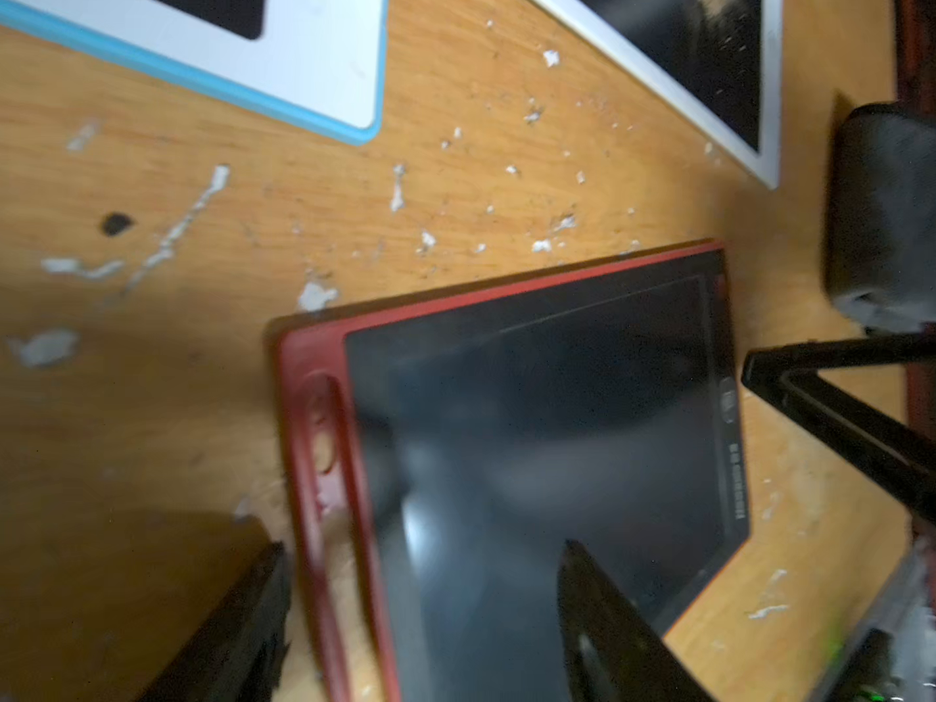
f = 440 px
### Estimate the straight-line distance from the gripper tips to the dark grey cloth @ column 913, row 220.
41.7 cm

